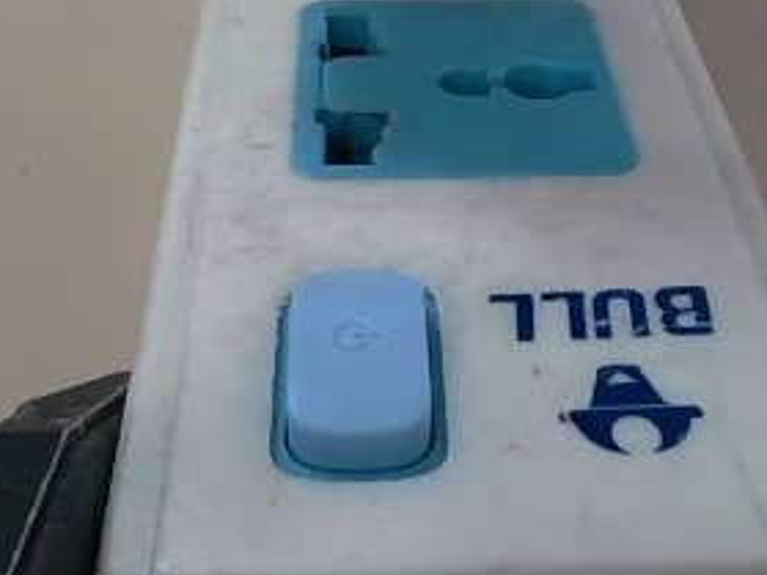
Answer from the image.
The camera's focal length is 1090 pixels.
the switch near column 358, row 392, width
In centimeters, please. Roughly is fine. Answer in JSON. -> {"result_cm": 1}
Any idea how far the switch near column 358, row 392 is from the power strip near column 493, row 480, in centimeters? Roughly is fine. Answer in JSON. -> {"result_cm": 1}
